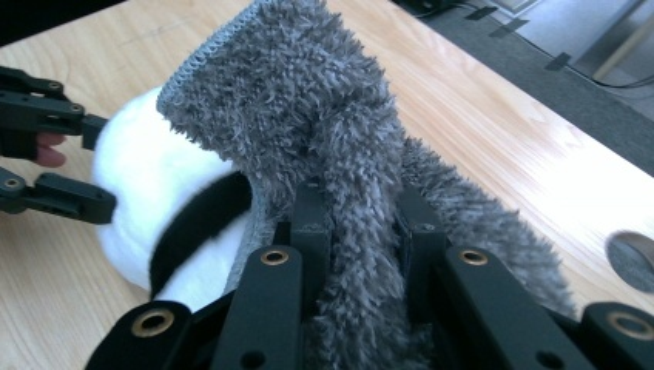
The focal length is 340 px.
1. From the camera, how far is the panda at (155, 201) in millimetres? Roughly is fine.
168 mm.
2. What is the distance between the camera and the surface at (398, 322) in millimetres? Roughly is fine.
73 mm.
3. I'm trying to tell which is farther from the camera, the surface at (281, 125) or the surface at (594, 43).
The surface at (594, 43).
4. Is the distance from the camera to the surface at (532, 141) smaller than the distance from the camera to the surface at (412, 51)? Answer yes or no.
Yes.
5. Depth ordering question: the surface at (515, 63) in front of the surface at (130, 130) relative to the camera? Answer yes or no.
No.
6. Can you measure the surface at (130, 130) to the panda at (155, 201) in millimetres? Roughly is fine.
46 mm.
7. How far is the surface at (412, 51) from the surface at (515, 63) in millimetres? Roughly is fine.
1182 mm.
